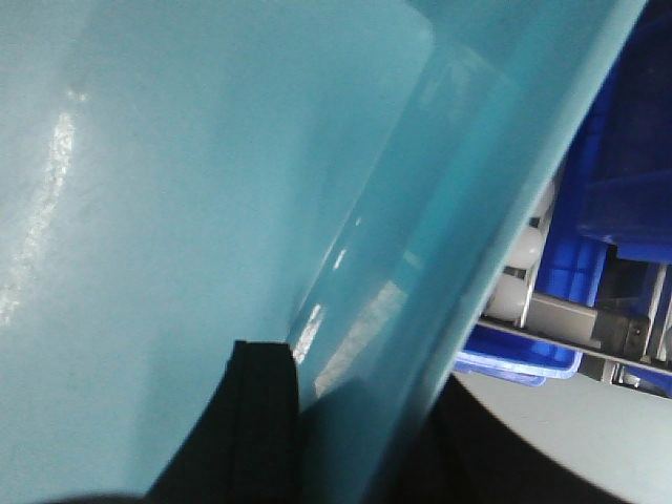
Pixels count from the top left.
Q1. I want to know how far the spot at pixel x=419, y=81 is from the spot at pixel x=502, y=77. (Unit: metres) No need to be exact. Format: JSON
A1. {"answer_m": 0.06}

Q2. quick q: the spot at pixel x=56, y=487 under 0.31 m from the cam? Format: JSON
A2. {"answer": true}

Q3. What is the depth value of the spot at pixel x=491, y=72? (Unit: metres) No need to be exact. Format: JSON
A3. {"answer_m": 0.12}

